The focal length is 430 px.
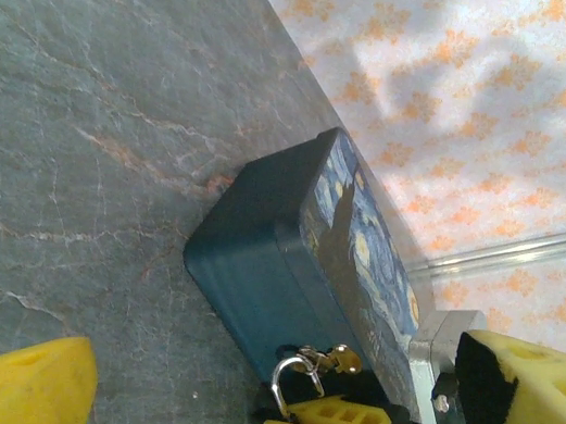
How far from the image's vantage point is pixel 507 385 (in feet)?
0.247

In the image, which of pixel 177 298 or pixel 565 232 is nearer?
pixel 177 298

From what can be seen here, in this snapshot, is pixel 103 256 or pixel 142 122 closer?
pixel 103 256

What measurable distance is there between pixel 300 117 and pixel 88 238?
30.2 cm

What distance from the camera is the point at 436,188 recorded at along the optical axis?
2.413ft

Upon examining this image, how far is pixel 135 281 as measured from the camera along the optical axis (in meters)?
0.198

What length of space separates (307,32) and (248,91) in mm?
209

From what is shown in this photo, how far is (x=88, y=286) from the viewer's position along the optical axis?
0.576 ft

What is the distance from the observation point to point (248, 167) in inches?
11.77

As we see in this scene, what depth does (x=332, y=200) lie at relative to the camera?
241 millimetres

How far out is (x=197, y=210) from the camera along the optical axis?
0.252 meters

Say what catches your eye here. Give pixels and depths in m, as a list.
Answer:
- hasp (341, 356): 0.229 m
- shackle (280, 378): 0.255 m

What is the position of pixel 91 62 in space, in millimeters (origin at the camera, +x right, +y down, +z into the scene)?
(-95, -74, 206)

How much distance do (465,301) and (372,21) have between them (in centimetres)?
60.4

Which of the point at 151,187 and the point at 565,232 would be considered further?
the point at 565,232

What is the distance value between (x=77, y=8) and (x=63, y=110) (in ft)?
0.201

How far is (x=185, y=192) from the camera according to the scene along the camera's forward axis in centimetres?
24.6

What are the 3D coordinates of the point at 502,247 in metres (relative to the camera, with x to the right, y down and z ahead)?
(0.432, 0.069, 0.851)
